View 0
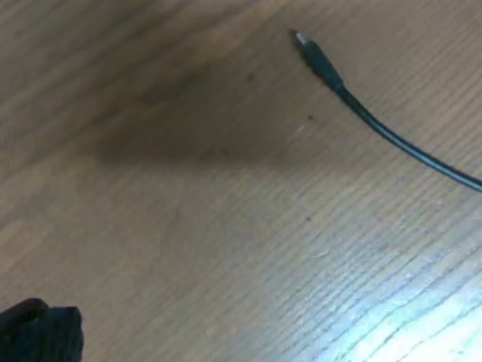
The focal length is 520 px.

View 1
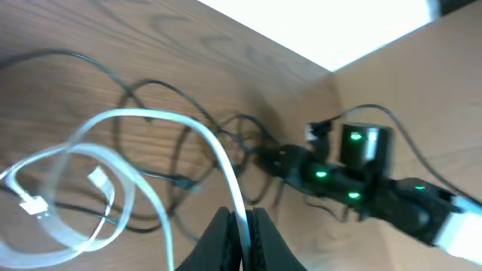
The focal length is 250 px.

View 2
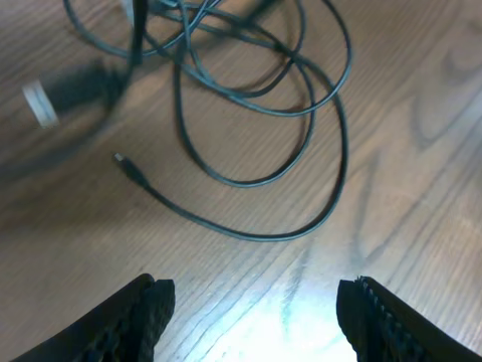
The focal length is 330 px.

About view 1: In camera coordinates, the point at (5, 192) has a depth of 0.214m.
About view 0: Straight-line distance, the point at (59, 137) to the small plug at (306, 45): 0.129m.
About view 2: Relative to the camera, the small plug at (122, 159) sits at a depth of 0.261m.
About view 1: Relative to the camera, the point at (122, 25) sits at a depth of 0.358m.
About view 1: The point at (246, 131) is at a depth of 0.489m.
